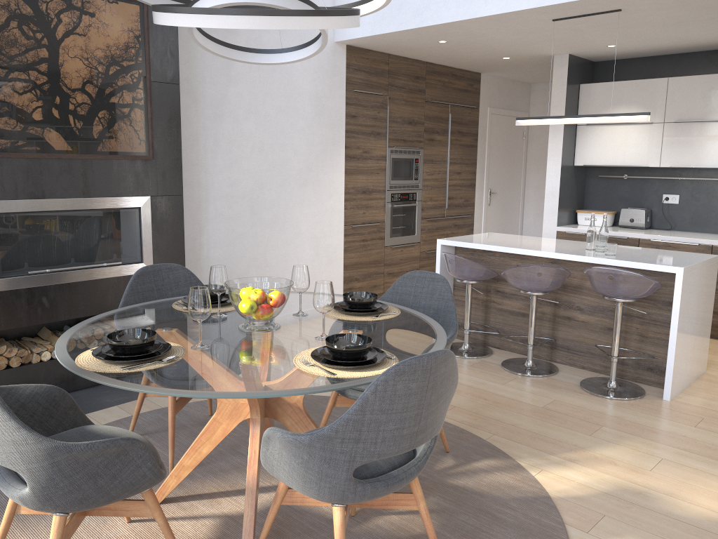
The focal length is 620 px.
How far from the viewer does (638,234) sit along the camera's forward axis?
566 centimetres

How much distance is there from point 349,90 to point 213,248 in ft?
6.63

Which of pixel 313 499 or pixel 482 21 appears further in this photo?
pixel 482 21

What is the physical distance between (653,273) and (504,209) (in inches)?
159

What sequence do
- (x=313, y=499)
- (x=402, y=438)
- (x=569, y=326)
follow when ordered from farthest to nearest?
(x=569, y=326) > (x=313, y=499) > (x=402, y=438)

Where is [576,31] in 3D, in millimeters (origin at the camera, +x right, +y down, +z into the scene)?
(1728, -1889, 4934)

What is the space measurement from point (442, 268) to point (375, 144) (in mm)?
1688

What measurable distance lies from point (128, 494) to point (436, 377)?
1.03m

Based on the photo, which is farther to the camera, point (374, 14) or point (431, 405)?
point (374, 14)

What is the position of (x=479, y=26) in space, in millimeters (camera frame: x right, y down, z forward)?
(937, -1881, 4815)

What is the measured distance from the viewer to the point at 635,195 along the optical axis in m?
6.22

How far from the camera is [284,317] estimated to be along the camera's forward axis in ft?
8.86

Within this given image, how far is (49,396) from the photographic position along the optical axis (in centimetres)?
224

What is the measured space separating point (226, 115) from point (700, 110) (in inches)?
161

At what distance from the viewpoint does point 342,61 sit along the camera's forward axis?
18.5 ft

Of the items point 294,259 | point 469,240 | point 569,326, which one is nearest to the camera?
point 569,326

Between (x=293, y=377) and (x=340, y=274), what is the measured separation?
403cm

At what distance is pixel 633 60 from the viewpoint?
240 inches

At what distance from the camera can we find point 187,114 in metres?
4.58

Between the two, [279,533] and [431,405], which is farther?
[279,533]

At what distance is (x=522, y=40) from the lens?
210 inches

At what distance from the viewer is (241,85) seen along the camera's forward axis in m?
4.89

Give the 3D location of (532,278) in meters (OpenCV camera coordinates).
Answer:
(1.18, 0.06, 4.22)
